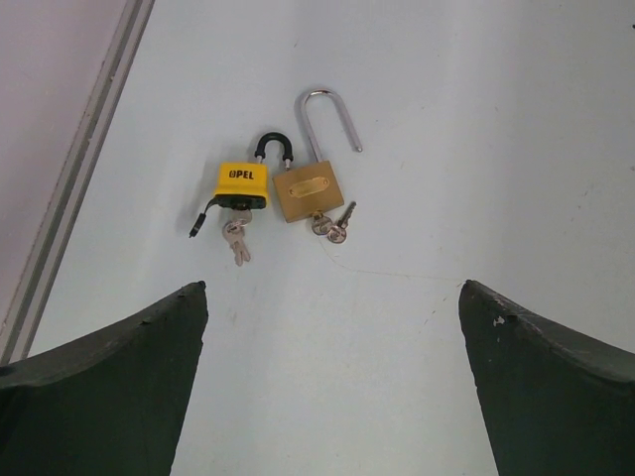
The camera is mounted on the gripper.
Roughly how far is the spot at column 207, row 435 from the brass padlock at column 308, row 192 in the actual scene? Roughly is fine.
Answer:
9 inches.
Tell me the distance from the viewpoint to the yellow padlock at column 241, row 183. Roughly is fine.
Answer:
15 inches.
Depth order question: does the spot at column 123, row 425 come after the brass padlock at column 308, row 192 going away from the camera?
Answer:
No.
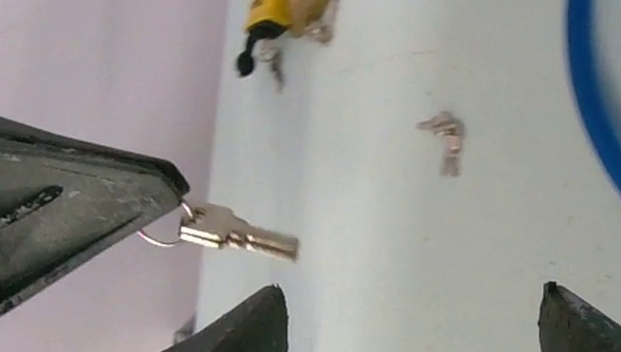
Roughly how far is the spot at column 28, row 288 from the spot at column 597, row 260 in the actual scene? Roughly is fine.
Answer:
9 inches.
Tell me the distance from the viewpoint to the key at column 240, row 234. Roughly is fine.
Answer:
9 inches.
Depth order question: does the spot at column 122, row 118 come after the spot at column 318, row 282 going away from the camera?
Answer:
Yes.
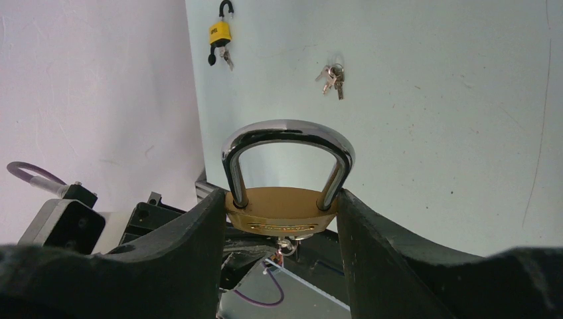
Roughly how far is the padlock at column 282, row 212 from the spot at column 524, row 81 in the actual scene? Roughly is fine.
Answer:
11 inches.
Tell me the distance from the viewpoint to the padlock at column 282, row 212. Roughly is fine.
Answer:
6 inches.
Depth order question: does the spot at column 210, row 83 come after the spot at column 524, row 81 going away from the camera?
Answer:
Yes.
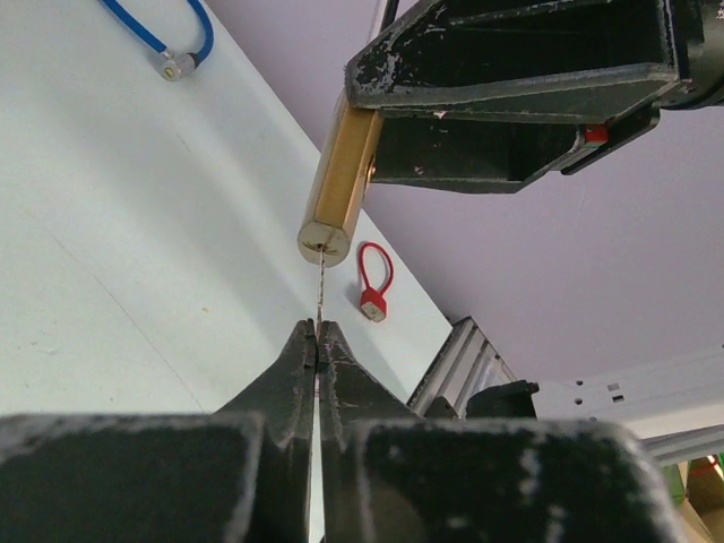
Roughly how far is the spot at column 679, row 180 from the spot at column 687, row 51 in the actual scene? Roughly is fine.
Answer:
22 inches.
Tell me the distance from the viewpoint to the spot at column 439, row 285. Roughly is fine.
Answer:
31 inches.
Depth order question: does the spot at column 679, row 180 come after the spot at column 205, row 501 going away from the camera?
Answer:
Yes.
